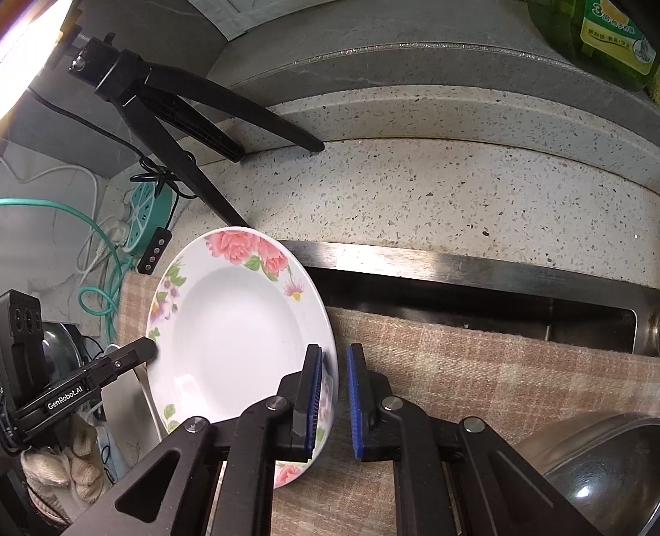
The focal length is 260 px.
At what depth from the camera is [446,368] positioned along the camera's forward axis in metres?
0.124

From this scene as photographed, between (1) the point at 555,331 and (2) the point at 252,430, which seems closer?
(2) the point at 252,430

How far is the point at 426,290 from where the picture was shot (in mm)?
169

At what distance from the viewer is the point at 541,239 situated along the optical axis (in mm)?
141

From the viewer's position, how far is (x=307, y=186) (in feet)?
0.727

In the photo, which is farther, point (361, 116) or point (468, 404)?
point (361, 116)

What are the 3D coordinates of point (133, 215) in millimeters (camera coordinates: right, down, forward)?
(-289, -81, 306)

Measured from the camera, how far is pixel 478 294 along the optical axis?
0.153 meters

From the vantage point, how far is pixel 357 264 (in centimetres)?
18.8

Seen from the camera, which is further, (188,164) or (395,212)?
(395,212)

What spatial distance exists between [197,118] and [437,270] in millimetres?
216

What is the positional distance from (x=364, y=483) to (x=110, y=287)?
496mm

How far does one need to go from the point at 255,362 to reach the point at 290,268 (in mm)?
74

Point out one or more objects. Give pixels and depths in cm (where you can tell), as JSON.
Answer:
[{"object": "steel bowl", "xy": [611, 470]}, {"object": "sink", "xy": [461, 294], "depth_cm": 15.9}]

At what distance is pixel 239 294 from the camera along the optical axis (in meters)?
0.178

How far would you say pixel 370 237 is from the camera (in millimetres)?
192

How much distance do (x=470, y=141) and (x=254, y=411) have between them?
223 mm

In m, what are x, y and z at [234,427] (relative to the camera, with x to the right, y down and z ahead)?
(-0.031, 0.051, 0.070)
